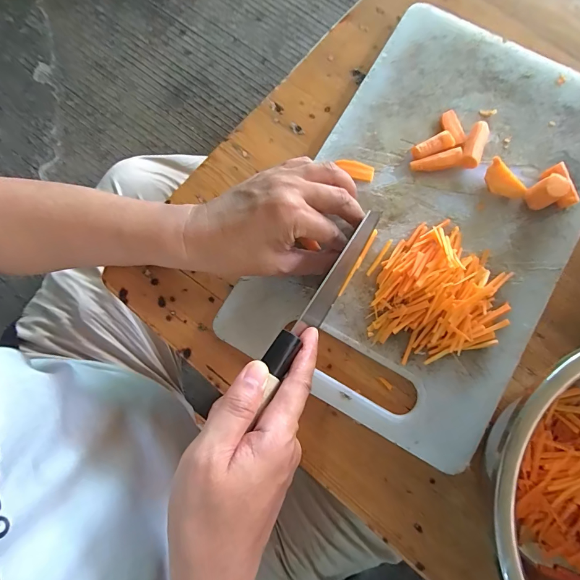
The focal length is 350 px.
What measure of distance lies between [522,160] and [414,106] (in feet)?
0.38

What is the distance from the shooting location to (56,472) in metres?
0.25

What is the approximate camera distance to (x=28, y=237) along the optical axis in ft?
1.00

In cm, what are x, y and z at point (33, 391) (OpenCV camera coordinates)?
(-19.0, 7.6, 26.2)

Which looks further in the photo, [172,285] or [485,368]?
[172,285]

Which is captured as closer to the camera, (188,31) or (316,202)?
(316,202)

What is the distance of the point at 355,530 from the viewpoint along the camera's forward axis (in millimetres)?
403

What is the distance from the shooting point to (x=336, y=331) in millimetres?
305

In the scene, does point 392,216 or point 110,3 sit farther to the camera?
point 110,3

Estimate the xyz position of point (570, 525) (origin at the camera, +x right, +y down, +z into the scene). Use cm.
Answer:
(23.1, 19.4, 26.3)

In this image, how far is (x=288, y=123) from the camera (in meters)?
0.36

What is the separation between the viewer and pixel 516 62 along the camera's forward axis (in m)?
0.35

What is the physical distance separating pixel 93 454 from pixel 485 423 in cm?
33.1

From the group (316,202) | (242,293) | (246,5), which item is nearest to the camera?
(316,202)

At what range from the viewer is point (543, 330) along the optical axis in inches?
12.04

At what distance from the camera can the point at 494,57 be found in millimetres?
353

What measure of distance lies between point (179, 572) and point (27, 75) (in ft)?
5.11

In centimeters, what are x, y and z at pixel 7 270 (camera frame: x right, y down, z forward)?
(-25.7, -1.6, 33.0)

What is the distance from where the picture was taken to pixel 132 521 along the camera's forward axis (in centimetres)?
26.2

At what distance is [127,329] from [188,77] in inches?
37.63

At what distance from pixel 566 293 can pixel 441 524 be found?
24.0cm

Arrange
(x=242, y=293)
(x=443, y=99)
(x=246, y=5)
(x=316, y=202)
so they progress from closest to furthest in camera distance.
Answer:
(x=316, y=202), (x=242, y=293), (x=443, y=99), (x=246, y=5)

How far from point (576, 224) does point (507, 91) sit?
0.15 meters
